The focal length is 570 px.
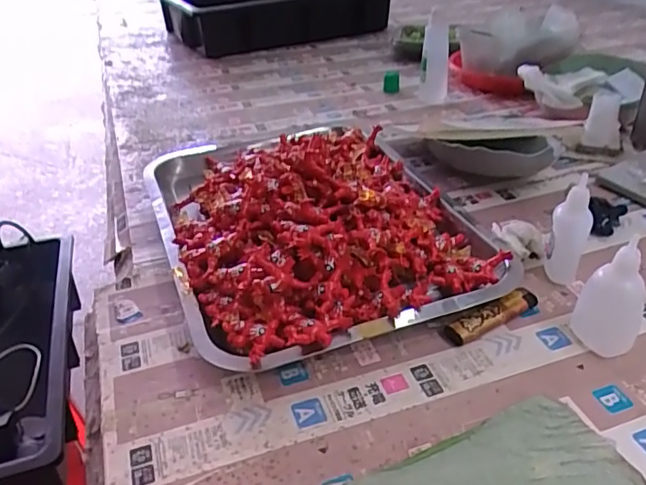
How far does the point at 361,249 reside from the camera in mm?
432

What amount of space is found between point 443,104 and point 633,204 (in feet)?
1.061

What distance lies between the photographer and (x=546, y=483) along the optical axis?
32.5cm

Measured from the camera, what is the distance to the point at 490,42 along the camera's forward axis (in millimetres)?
757

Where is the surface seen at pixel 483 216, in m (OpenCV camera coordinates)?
(0.157, -0.025, 0.557)

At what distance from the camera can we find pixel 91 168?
243.8cm

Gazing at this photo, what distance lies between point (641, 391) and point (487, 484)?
13.4 centimetres

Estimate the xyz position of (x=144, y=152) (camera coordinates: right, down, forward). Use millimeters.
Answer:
(-228, -114, 727)

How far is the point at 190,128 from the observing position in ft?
2.535

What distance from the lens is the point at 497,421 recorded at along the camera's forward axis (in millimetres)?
356

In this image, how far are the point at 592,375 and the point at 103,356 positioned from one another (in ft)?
1.135

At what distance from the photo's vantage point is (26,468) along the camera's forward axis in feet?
1.813

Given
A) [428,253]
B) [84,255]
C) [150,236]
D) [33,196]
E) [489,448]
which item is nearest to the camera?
[489,448]

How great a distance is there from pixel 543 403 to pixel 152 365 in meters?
0.268

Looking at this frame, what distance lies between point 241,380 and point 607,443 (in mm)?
235

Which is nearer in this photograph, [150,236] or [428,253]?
[428,253]

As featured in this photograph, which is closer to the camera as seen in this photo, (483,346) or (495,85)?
(483,346)

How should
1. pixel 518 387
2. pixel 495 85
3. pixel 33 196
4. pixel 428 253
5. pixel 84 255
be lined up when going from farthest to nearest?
pixel 33 196 > pixel 84 255 > pixel 495 85 > pixel 428 253 > pixel 518 387

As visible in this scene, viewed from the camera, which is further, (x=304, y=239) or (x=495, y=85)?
(x=495, y=85)

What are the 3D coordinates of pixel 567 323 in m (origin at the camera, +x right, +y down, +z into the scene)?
(0.183, 0.061, 0.427)

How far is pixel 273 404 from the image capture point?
0.378m

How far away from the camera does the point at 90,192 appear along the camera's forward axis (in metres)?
2.234

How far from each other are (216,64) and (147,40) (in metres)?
0.303
